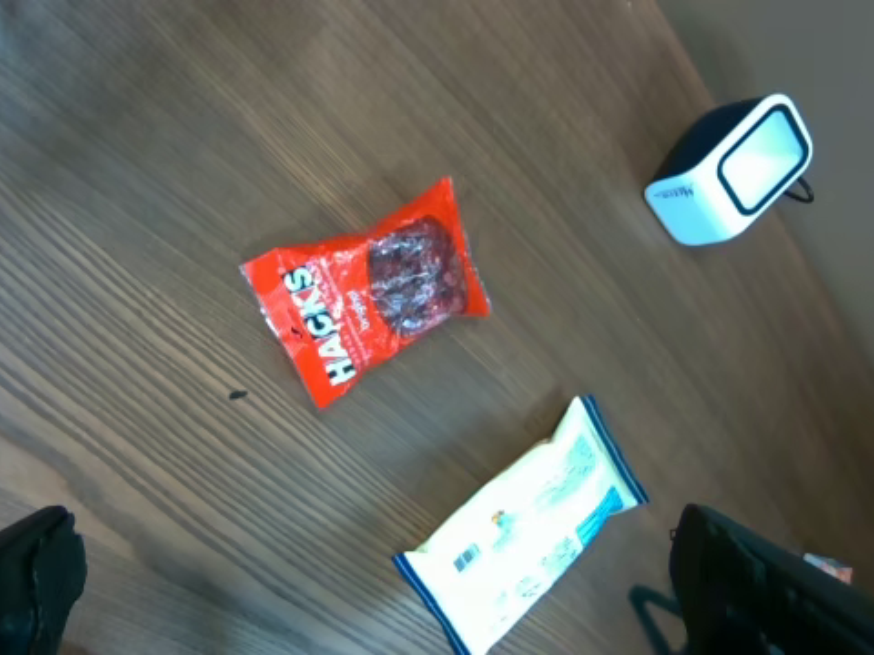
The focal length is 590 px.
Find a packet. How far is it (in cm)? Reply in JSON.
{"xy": [505, 546], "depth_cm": 50.7}
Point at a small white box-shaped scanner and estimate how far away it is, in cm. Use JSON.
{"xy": [738, 157], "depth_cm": 51.8}
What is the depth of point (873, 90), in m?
0.520
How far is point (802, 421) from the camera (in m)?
0.725
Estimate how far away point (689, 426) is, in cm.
62.8
